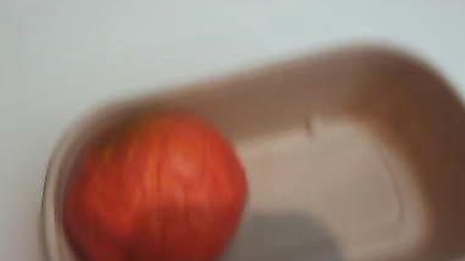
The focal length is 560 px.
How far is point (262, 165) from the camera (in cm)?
28.7
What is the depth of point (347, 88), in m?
0.281
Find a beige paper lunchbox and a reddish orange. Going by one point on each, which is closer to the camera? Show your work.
Beige paper lunchbox: at (379, 190), depth ≈ 27.5 cm
Reddish orange: at (155, 200), depth ≈ 21.1 cm
Comparison: 21.1 < 27.5
Closer to the camera: reddish orange
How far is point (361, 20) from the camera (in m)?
0.328
